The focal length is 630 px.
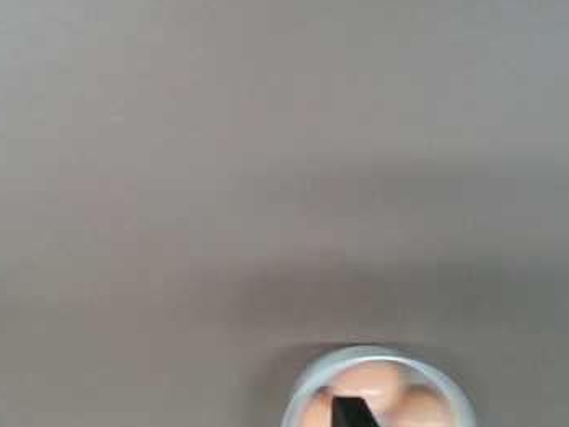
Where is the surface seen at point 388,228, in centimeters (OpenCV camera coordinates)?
(7.0, 1.0, 44.8)

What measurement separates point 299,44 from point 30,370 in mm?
298

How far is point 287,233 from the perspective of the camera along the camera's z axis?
17.37 inches

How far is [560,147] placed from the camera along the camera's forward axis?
0.450 metres

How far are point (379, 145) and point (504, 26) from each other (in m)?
0.111

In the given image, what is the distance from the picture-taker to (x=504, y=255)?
46.2 centimetres

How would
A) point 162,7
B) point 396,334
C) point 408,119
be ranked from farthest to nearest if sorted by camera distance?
point 396,334 → point 408,119 → point 162,7

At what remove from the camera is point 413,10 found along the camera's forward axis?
42.0 centimetres

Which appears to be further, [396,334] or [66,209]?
[396,334]

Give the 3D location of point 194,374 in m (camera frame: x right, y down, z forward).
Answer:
(-0.065, 0.115, 0.455)

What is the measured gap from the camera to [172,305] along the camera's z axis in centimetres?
44.3

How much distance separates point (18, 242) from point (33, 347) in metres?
0.079

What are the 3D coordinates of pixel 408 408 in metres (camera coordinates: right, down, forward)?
(0.079, 0.127, 0.434)

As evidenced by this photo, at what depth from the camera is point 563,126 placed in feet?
1.469

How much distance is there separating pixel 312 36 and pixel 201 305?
0.652 ft

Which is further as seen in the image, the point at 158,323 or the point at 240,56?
the point at 158,323

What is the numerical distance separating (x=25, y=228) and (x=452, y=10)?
322mm

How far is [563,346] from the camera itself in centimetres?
48.0

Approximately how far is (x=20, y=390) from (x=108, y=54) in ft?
0.820

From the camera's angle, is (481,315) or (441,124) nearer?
(441,124)

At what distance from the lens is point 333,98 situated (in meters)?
0.426

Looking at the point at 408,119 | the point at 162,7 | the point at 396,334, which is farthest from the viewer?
the point at 396,334

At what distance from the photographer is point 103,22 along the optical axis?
398mm
